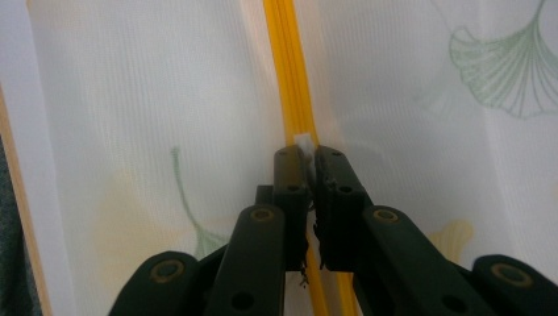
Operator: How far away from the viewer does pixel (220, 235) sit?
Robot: It's about 11.7 cm away.
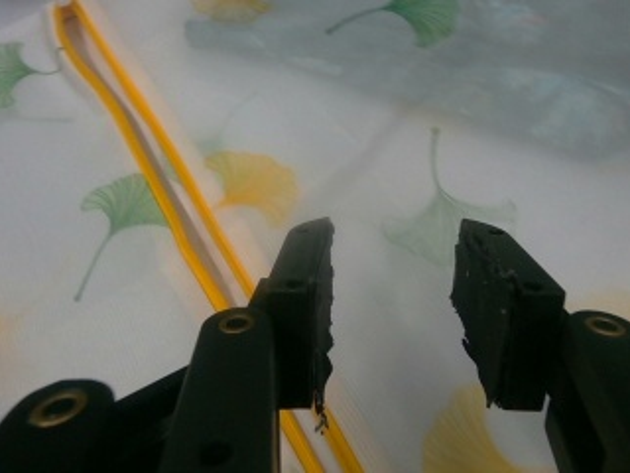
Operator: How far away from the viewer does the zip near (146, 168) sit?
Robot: It's about 20.9 cm away.
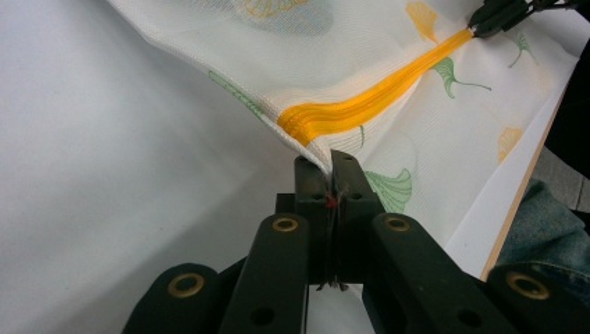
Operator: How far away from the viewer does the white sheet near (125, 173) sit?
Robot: It's about 11.5 cm away.
